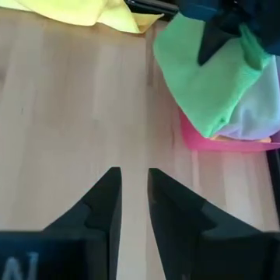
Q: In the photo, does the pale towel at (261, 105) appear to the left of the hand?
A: no
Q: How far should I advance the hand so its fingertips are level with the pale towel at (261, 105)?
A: 316mm
